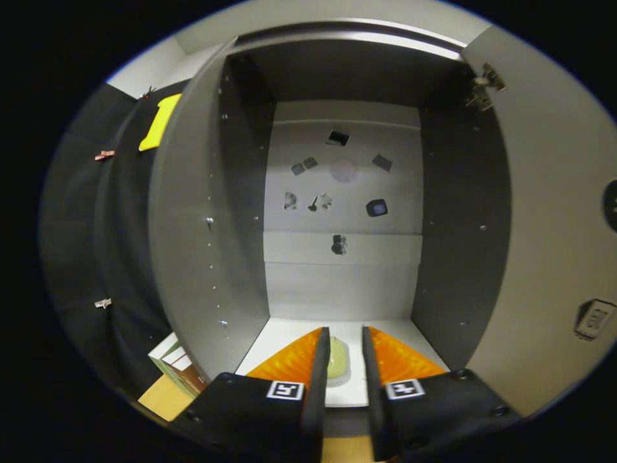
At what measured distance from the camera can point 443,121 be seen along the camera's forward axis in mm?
261

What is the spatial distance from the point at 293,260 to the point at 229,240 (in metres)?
0.172

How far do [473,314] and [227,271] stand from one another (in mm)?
346

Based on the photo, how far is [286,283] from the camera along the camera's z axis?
0.446 metres

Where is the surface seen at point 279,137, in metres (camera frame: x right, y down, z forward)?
(-0.073, -0.237, 0.423)

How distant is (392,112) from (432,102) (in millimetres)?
108

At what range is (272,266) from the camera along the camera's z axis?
17.57 inches

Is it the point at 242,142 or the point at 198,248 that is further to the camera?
the point at 242,142

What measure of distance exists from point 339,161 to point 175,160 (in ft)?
1.056

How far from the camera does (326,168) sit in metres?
0.415

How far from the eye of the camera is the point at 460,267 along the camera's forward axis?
238 mm

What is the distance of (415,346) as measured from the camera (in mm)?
300

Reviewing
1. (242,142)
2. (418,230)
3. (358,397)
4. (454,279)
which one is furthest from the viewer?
(418,230)

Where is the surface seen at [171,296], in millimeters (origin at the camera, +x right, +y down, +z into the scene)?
(-138, 68, 165)

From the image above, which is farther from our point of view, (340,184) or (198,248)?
(340,184)

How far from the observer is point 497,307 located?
14.4cm

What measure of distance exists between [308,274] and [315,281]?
0.025 meters

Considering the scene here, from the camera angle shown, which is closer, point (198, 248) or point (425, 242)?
point (198, 248)

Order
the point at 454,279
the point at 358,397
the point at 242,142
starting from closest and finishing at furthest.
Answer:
1. the point at 358,397
2. the point at 454,279
3. the point at 242,142

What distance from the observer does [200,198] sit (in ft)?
0.729

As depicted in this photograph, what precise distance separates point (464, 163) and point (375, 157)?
0.202m

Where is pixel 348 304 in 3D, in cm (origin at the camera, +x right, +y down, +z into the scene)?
(8.4, 18.4, 43.2)

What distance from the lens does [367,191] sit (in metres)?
0.407
